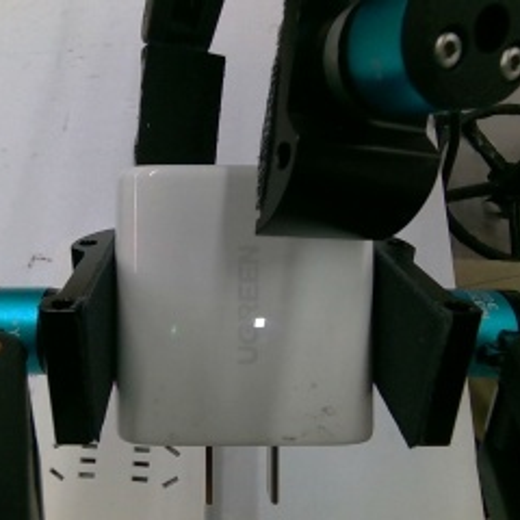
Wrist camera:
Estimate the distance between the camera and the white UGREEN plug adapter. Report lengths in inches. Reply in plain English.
Maybe 3.4 in.
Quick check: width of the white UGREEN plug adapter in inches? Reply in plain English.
roughly 1.9 in
